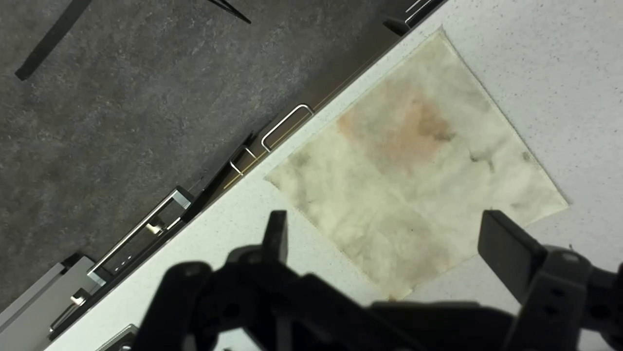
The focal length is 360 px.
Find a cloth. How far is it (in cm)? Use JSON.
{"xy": [420, 160], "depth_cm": 47.5}
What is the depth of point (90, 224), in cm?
171.5
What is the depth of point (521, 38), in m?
0.398
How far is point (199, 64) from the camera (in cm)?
134.6
